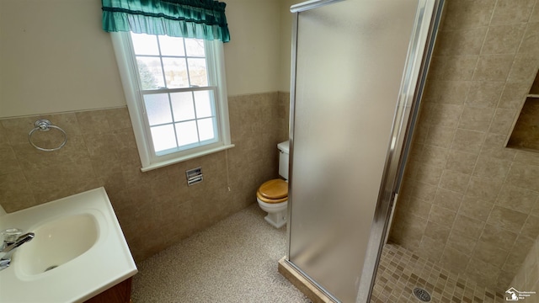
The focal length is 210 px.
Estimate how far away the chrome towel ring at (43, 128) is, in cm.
117.4
